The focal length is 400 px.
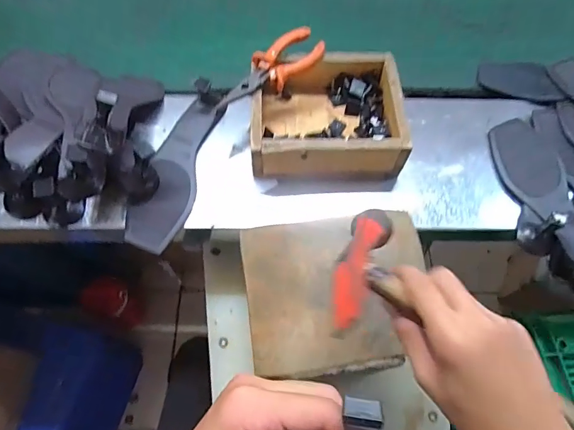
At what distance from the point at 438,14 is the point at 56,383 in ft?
3.513

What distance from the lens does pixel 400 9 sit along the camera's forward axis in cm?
79.4

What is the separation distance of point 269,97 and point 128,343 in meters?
0.796

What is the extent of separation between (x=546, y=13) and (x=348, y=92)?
0.434 meters

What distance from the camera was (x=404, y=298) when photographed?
0.946 feet

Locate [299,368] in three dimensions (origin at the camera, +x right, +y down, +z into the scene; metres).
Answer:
(0.012, 0.141, 0.370)

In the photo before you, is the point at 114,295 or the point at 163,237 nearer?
the point at 163,237

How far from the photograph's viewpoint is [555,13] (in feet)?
2.212

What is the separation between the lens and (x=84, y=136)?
40.2 centimetres

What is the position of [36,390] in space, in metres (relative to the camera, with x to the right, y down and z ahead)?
(-0.506, 0.355, 0.810)

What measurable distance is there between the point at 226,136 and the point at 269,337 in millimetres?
321

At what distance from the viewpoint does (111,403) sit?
3.134 ft

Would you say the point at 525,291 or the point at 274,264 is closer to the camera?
the point at 274,264

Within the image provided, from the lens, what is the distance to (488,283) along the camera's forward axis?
125.6cm

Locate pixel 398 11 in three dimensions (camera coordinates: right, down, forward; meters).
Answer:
(0.220, -0.405, 0.796)

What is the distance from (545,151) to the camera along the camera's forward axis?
0.510 meters

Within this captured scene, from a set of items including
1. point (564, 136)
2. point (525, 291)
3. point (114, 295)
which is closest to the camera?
point (564, 136)

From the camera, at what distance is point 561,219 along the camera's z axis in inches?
17.12

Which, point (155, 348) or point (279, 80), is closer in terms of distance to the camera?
point (279, 80)

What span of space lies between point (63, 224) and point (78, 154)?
99 millimetres

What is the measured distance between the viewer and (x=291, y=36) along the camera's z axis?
492 millimetres

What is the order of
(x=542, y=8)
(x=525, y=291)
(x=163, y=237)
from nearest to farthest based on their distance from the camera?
(x=163, y=237) < (x=542, y=8) < (x=525, y=291)

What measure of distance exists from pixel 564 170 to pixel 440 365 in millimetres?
366
